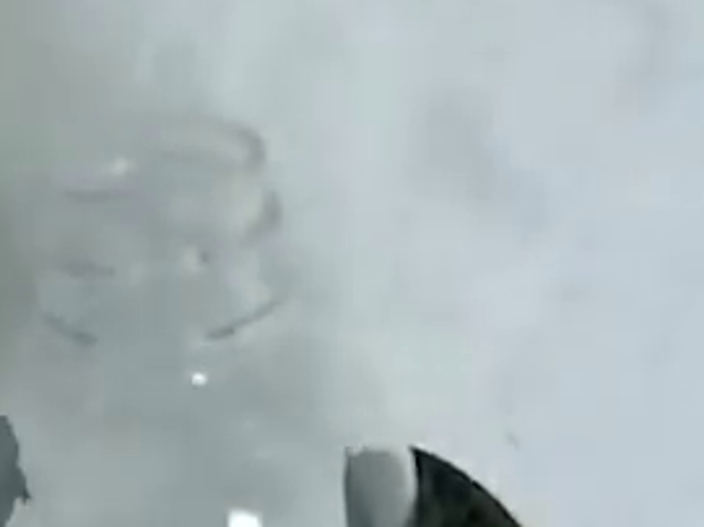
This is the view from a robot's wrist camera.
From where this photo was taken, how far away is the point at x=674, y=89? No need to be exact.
Looks like 6 inches.
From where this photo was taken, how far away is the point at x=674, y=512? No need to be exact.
Looks like 6 inches.
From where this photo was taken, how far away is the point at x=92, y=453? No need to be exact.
Looks like 5 inches.
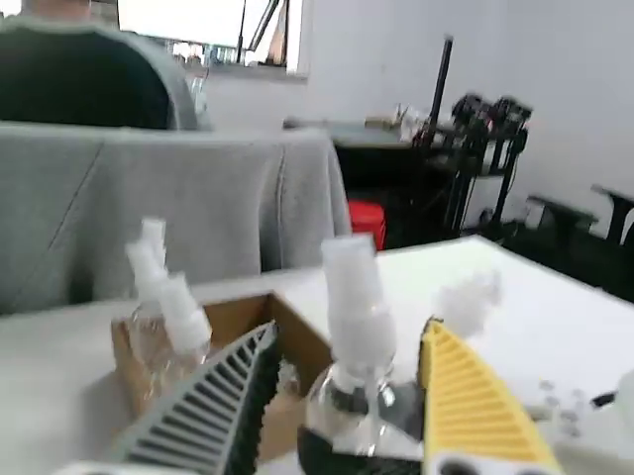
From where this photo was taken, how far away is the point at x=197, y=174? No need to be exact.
Looks like 19 inches.
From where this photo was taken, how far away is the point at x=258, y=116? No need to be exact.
Looks like 88 inches.
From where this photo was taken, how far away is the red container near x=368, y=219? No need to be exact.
Looks like 71 inches.
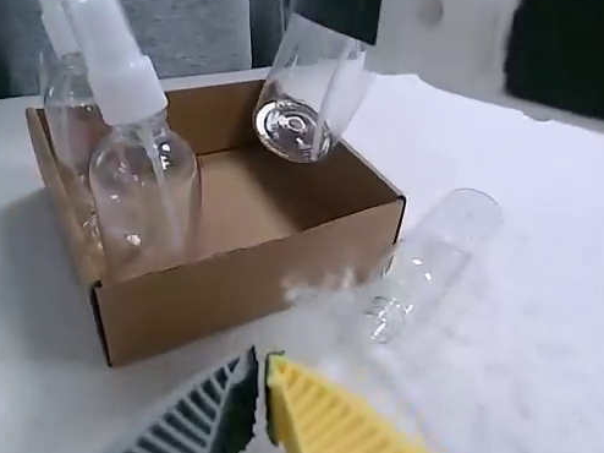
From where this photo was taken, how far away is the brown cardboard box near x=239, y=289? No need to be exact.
Looks like 10 inches.
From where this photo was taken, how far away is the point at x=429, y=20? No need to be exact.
Looks like 6 inches.
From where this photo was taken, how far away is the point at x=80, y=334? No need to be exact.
Looks like 10 inches.
